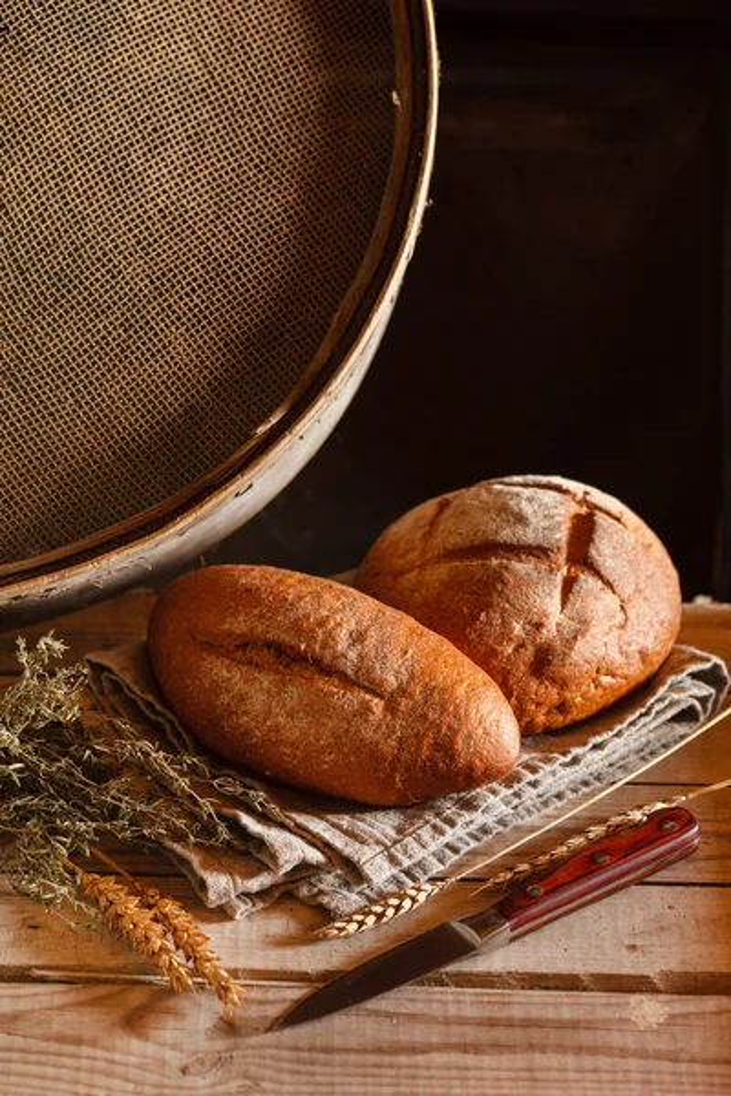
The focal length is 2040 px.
**Question:** Before I go further, how long is the knife at column 516, row 910 (cm)? No need to be exact. Answer in a sentence.
**Answer:** It comes to about 22 centimeters.

**Question:** Tell me the distance from the viewpoint to the knife at column 516, row 910. Answer in cm. No need to be exact. Tell me briefly.
**Answer:** Depth: 95 centimeters.

**Question:** The red wooden knife handle at column 602, row 870 length (cm)? No need to be exact. Tell me briefly.
**Answer:** About 10 centimeters.

**Question:** How broad is the knife at column 516, row 910 (cm)? No need to be exact. Tell me briefly.
**Answer:** About 2 centimeters across.

**Question:** Looking at this photo, what's the depth of the wheat ear at column 382, row 910 (cm)? No need to be exact. Tell me briefly.
**Answer:** 95 centimeters from the camera.

**Question:** Set the gripper width for the wheat ear at column 382, row 910: how wide is it (cm)? No need to be exact. Tell me briefly.
**Answer:** Something like 1 centimeter.

